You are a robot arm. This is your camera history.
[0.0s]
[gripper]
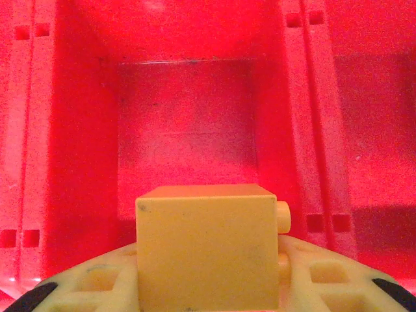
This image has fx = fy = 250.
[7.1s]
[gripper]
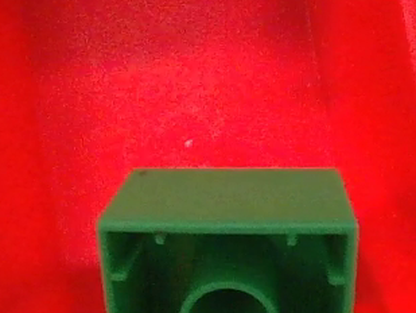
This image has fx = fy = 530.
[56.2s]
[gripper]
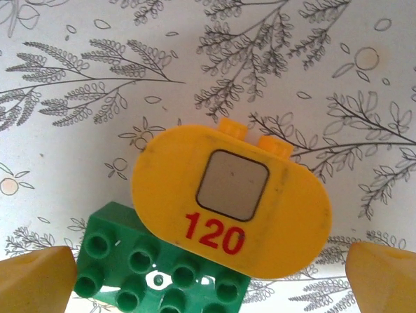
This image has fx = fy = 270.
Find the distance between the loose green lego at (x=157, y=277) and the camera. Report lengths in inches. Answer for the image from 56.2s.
4.0 in
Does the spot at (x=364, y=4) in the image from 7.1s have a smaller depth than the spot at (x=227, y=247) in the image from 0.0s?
nope
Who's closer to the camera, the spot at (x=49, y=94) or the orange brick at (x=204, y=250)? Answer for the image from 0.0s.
the orange brick at (x=204, y=250)
